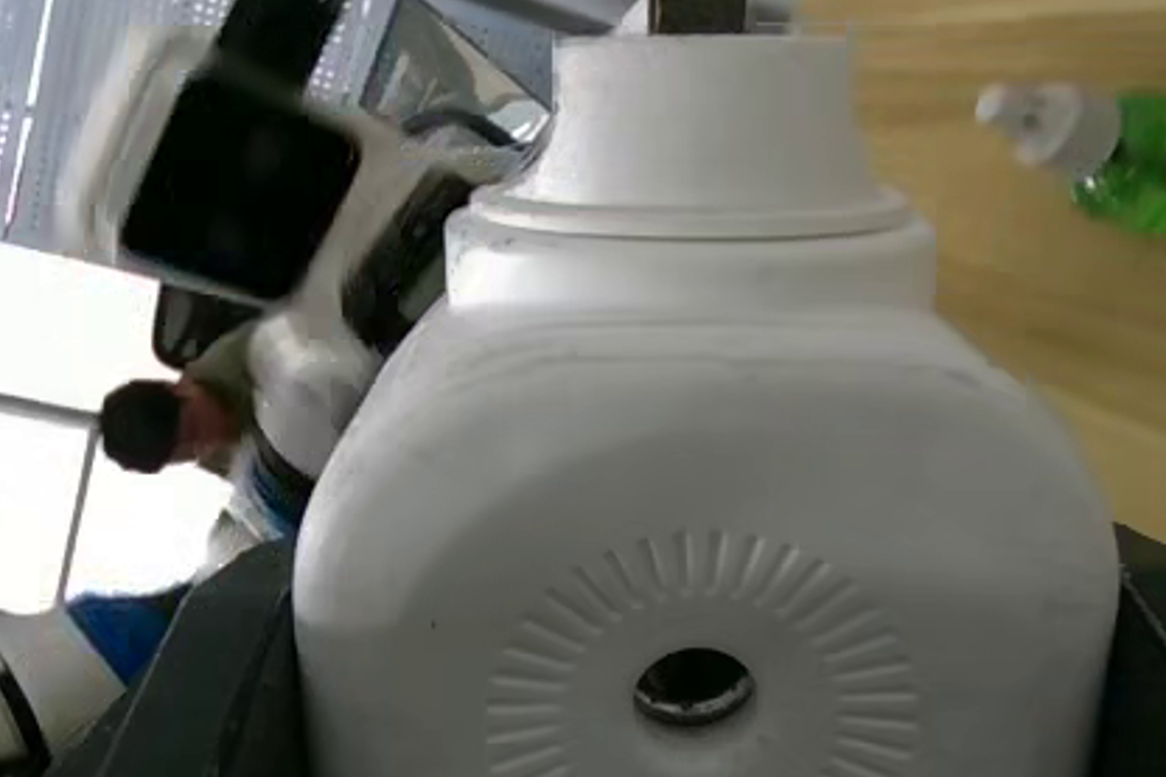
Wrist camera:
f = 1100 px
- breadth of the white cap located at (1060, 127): 0.025 meters
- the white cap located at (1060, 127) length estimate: 0.045 meters
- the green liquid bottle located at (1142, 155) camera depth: 0.343 meters
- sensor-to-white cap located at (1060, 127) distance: 0.335 meters
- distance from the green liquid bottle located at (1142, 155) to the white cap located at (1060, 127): 0.032 meters
